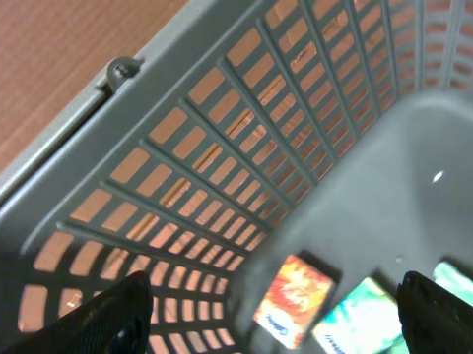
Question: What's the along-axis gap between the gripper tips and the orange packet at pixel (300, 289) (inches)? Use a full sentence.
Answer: The orange packet at pixel (300, 289) lies ahead of the gripper tips, along the gripper axis, by 6.2 in.

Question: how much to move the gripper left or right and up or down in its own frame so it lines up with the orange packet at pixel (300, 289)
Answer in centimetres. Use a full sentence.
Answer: The sideways and vertical offset from the gripper's axis to the orange packet at pixel (300, 289) is 2.7 cm to the right and 16.1 cm down.

